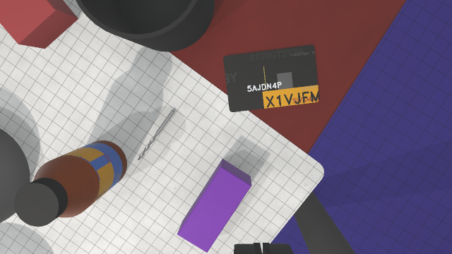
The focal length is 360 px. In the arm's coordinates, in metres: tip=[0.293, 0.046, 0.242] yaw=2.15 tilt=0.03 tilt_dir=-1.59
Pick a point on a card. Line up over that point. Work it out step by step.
Card: at (271, 78)
Where the gripper would land: (244, 135)
Offset right in the picture: about 0.025 m
Offset up in the picture: about 0.055 m
Picture right, in the arm's axes = (cos(yaw), sin(yaw)) = (cos(2.15), sin(2.15)) = (-0.547, 0.837)
Picture up, in the arm's axes = (-sin(yaw), cos(yaw)) = (-0.837, -0.547)
Move = offset right * picture right + offset up * picture up = 0.025 * (-0.547, 0.837) + 0.055 * (-0.837, -0.547) = (-0.060, -0.009) m
Goal = tip + move = (0.293, 0.046) + (-0.060, -0.009) = (0.233, 0.037) m
Length of the move = sqrt((-0.060)^2 + (-0.009)^2) = 0.061 m
Lined up before the move (within 0.02 m)? 0.061 >= 0.02, so no
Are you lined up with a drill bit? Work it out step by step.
Drill bit: at (157, 133)
Where the gripper would land: (244, 135)
Offset right in the picture: about -0.085 m
Offset up in the picture: about 0.003 m
Picture right, in the arm's axes = (cos(yaw), sin(yaw)) = (cos(2.15), sin(2.15)) = (-0.547, 0.837)
Picture up, in the arm's axes = (-sin(yaw), cos(yaw)) = (-0.837, -0.547)
Move = offset right * picture right + offset up * picture up = -0.085 * (-0.547, 0.837) + 0.003 * (-0.837, -0.547) = (0.044, -0.073) m
Goal = tip + move = (0.293, 0.046) + (0.044, -0.073) = (0.337, -0.027) m
Length of the move = sqrt(0.044^2 + (-0.073)^2) = 0.085 m
Lined up (within 0.02 m)? 0.085 >= 0.02, so no
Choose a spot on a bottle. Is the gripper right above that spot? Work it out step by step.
Bottle: at (70, 183)
Where the gripper would land: (244, 135)
Offset right in the picture: about -0.126 m
Offset up in the picture: about -0.019 m
Picture right, in the arm's axes = (cos(yaw), sin(yaw)) = (cos(2.15), sin(2.15)) = (-0.547, 0.837)
Picture up, in the arm's axes = (-sin(yaw), cos(yaw)) = (-0.837, -0.547)
Move = offset right * picture right + offset up * picture up = -0.126 * (-0.547, 0.837) + (-0.019) * (-0.837, -0.547) = (0.085, -0.095) m
Goal = tip + move = (0.293, 0.046) + (0.085, -0.095) = (0.378, -0.049) m
Length of the move = sqrt(0.085^2 + (-0.095)^2) = 0.127 m
Lined up (within 0.02 m)? 0.127 >= 0.02, so no
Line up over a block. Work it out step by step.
Block: at (215, 205)
Where the gripper would land: (244, 135)
Offset right in the picture: about -0.027 m
Offset up in the picture: about -0.058 m
Picture right, in the arm's axes = (cos(yaw), sin(yaw)) = (cos(2.15), sin(2.15)) = (-0.547, 0.837)
Picture up, in the arm's axes = (-sin(yaw), cos(yaw)) = (-0.837, -0.547)
Move = offset right * picture right + offset up * picture up = -0.027 * (-0.547, 0.837) + (-0.058) * (-0.837, -0.547) = (0.063, 0.009) m
Goal = tip + move = (0.293, 0.046) + (0.063, 0.009) = (0.356, 0.055) m
Length of the move = sqrt(0.063^2 + 0.009^2) = 0.064 m
Lined up before the move (within 0.02 m)? 0.064 >= 0.02, so no
